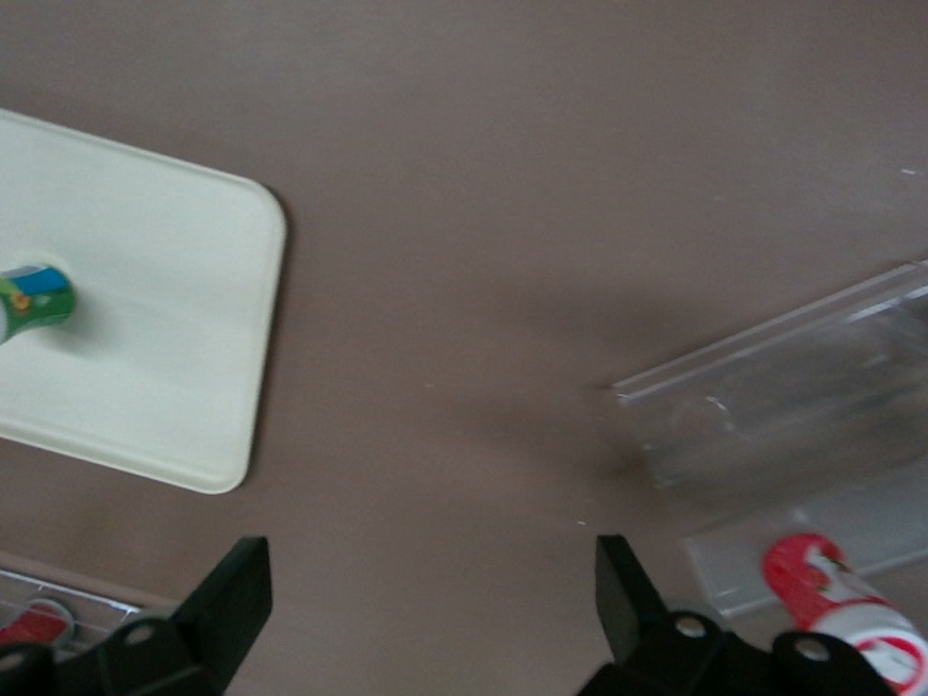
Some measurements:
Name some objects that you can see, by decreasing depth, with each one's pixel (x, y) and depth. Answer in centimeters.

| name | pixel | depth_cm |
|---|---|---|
| clear plastic container | [94, 616] | 53.1 |
| white plastic tray | [173, 266] | 42.7 |
| clear plastic container | [814, 416] | 42.7 |
| green bottle | [31, 296] | 40.6 |
| red and white bottle | [809, 573] | 32.9 |

